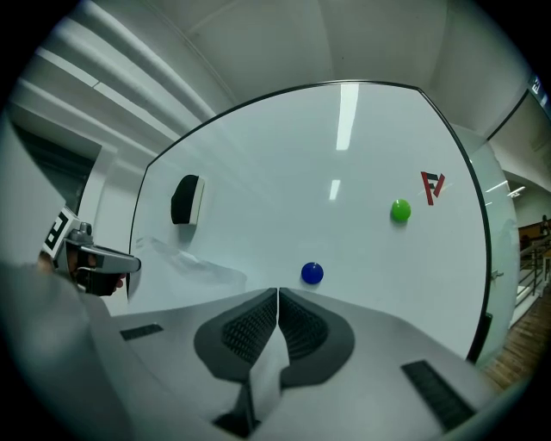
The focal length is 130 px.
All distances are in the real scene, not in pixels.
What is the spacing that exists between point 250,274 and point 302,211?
0.127 metres

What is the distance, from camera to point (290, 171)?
21.0 cm

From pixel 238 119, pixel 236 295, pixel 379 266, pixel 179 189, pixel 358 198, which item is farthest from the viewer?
pixel 238 119

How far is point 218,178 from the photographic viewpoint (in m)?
0.264

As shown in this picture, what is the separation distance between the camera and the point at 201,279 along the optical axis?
227mm

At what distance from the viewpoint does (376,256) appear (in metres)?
0.145

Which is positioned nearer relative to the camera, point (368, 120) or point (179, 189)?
point (368, 120)

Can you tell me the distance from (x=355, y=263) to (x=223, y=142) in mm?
376

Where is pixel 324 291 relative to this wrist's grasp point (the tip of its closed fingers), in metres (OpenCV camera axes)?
(0.070, 0.043, 0.052)

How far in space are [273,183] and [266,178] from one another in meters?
0.017

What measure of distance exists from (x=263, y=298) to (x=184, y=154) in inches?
18.90

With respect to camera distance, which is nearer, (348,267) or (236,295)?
(348,267)

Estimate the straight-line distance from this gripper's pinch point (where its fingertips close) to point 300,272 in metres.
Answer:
0.080

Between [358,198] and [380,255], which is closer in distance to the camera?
[380,255]

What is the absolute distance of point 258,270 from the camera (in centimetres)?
19.4

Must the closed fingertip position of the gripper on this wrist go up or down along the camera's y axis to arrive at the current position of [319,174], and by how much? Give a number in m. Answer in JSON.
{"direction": "up", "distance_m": 0.126}

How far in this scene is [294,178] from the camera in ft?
0.674

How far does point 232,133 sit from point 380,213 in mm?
360

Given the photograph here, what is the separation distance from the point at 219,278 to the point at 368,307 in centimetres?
24.0

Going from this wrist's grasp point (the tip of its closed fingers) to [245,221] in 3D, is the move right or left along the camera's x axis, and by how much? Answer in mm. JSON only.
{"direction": "left", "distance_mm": 47}

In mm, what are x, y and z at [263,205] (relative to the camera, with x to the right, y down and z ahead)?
(-24, -25, 214)

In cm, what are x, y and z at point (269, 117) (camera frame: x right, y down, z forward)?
(-2.0, -24.2, 25.8)

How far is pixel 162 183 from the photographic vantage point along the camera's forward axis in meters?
0.370

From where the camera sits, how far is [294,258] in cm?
18.1

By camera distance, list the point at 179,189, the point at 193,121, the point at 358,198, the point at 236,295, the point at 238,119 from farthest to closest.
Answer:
the point at 193,121 → the point at 238,119 → the point at 179,189 → the point at 236,295 → the point at 358,198

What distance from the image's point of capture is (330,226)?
0.174 m

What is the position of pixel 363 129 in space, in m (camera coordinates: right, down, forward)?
(0.158, -0.166, 0.183)
